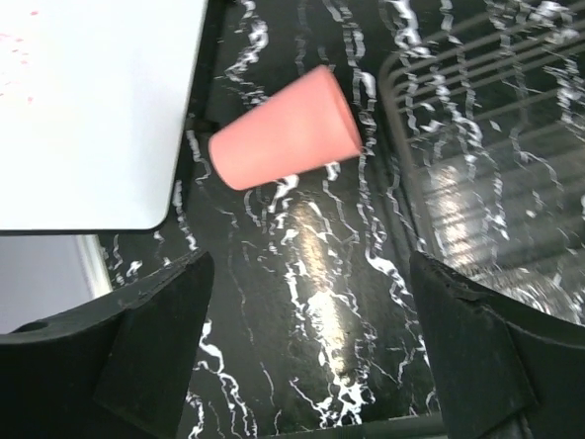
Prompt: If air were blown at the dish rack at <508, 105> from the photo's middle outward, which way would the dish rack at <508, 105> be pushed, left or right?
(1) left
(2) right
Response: 2

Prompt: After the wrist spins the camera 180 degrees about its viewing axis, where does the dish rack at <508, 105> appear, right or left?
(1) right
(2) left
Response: 2

